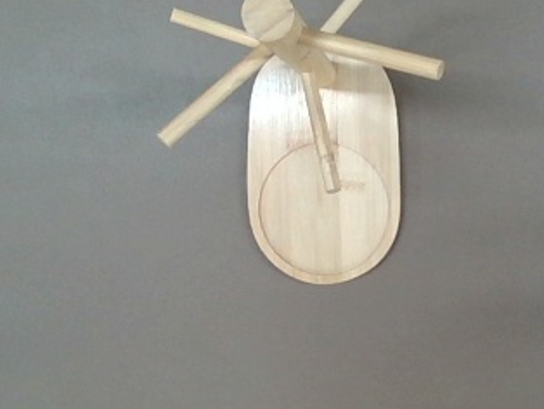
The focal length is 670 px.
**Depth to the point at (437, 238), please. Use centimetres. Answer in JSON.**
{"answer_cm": 60.4}

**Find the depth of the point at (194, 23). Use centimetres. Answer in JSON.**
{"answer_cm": 46.5}

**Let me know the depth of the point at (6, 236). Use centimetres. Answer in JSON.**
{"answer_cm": 67.0}

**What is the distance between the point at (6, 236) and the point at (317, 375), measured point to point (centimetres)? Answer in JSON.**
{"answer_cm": 32.2}

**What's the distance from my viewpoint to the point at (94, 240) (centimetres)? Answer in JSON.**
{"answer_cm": 65.7}

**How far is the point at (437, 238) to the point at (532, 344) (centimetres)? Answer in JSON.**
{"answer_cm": 13.6}

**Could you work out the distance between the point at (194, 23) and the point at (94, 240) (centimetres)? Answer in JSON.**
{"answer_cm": 27.1}

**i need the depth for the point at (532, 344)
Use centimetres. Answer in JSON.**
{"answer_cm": 59.8}

